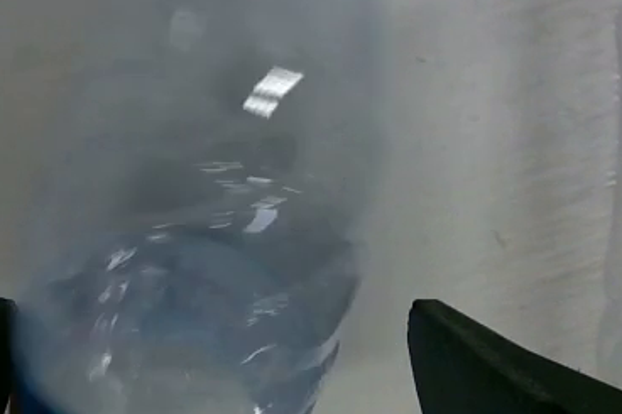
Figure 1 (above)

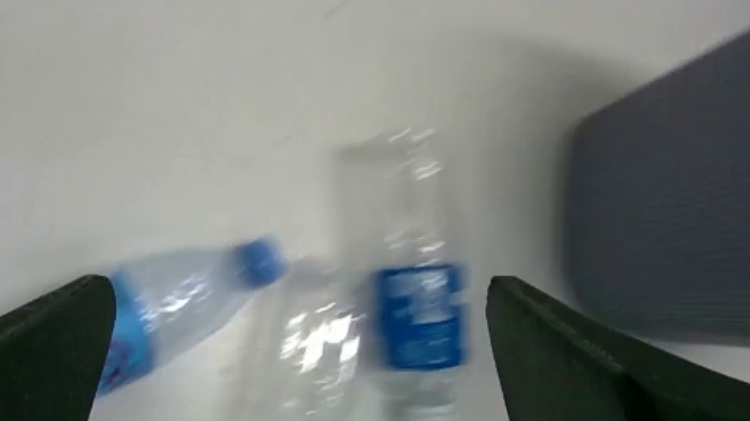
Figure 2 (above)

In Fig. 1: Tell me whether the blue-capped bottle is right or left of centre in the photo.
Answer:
Left.
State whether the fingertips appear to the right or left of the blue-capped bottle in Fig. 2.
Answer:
Right.
